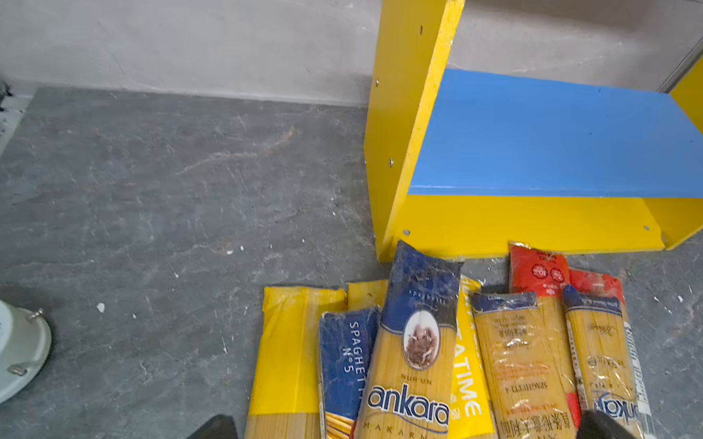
(1) Can you tell me which is farther away, the spot at [428, 174] or the spot at [253, 155]?
Solution: the spot at [253, 155]
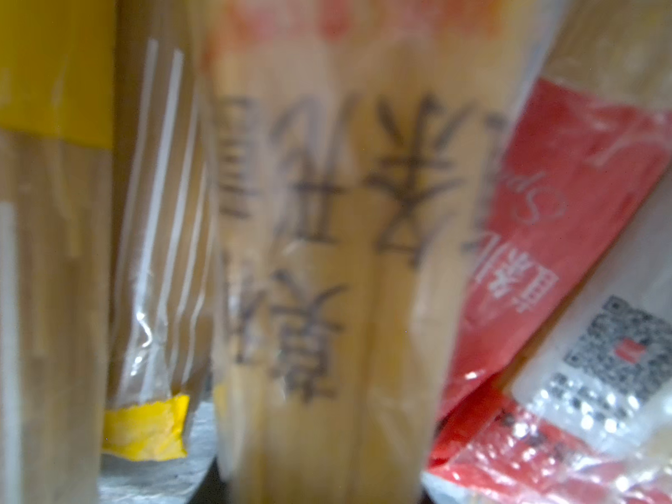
(2) Can you tell me which is farther away, the spot at [613, 283] or the spot at [116, 229]?
Solution: the spot at [613, 283]
